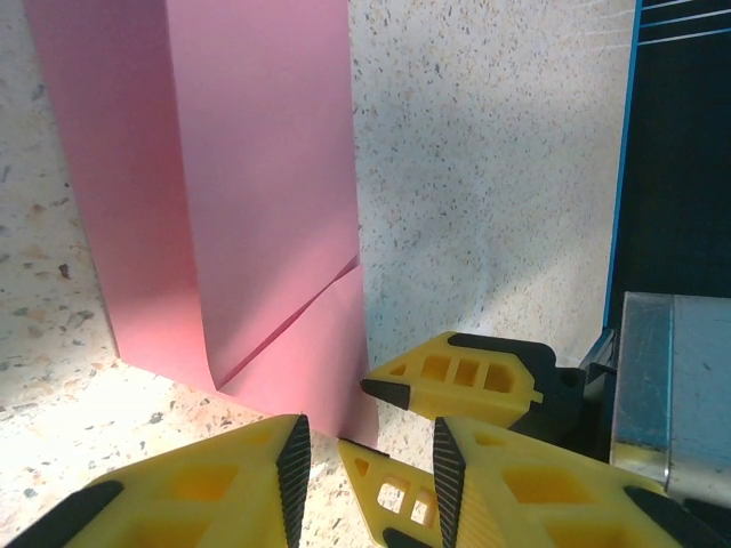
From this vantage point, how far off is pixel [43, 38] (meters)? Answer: Roughly 0.092 m.
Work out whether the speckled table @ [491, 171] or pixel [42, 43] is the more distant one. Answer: The speckled table @ [491, 171].
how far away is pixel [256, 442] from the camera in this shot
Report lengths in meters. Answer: Roughly 0.076 m.
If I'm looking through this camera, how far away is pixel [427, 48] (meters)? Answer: Roughly 0.196 m.
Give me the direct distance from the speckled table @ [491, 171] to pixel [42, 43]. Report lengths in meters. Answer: Roughly 0.221 m.
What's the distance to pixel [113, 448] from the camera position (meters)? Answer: Roughly 0.117 m.
